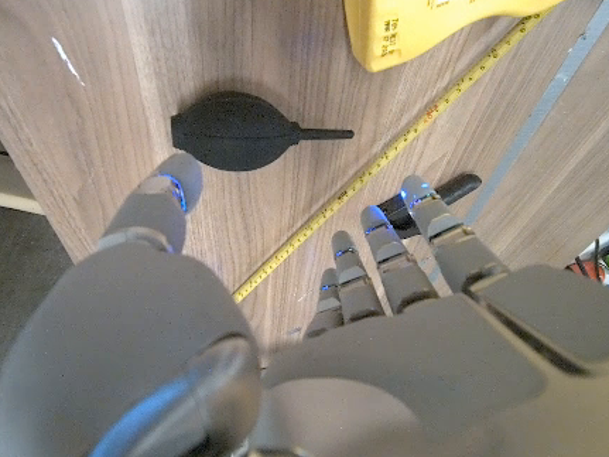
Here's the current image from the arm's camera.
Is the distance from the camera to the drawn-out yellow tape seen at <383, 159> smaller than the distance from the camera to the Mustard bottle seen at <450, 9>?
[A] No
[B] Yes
A

